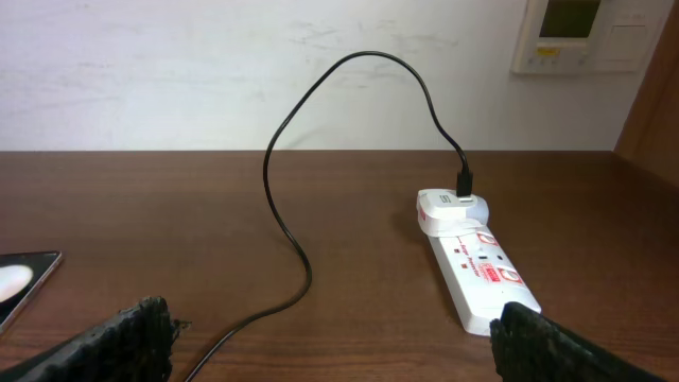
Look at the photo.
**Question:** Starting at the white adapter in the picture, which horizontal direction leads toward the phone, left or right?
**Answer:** left

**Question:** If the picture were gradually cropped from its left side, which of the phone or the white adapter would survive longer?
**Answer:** the white adapter

